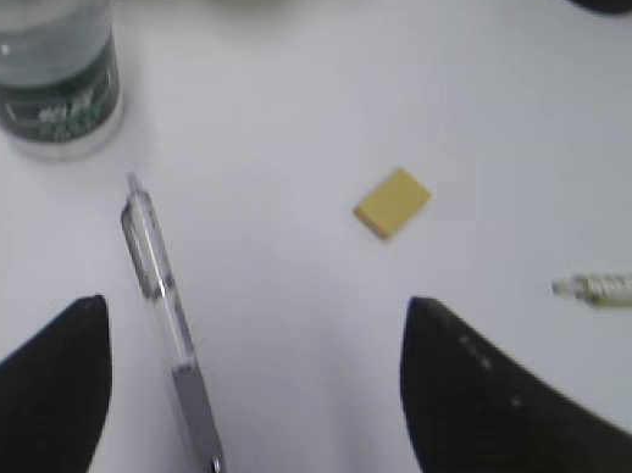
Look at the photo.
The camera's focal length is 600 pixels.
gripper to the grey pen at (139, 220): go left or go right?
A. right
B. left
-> B
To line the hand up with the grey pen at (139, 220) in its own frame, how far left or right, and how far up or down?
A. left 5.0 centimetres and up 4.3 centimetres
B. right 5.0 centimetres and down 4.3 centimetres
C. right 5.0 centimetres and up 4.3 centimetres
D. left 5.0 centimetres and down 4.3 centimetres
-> D
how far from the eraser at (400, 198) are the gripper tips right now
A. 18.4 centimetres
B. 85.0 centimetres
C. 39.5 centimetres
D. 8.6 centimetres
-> A
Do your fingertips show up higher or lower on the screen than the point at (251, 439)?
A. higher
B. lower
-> A
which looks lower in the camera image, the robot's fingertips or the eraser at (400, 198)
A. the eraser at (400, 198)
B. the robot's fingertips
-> B
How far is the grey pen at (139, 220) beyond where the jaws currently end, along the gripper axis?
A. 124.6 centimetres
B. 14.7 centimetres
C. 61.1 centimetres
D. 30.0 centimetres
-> B
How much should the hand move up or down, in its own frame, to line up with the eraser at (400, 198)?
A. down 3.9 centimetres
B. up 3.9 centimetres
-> A
